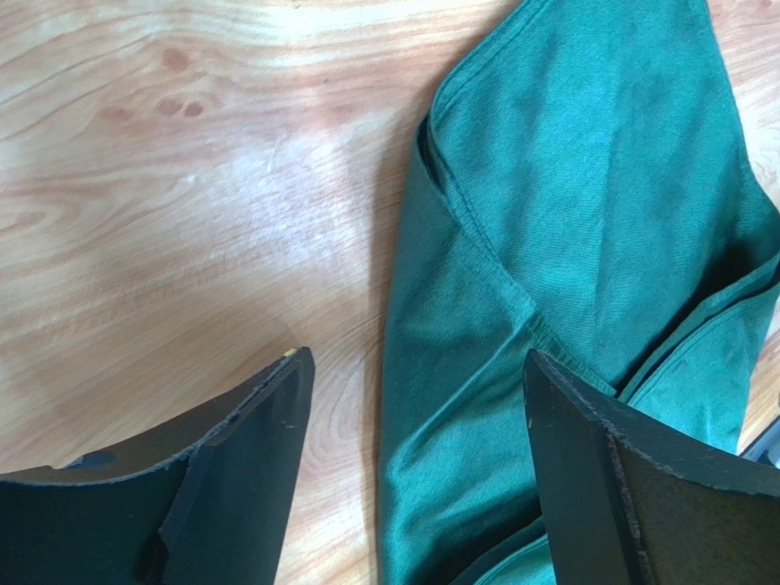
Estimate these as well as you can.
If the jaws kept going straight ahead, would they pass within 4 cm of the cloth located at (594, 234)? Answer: no
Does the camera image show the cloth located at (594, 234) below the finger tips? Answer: No.
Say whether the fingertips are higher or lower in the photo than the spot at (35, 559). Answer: In the photo, the fingertips appear higher than the spot at (35, 559).
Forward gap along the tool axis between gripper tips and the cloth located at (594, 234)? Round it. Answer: About 8 cm, forward only.
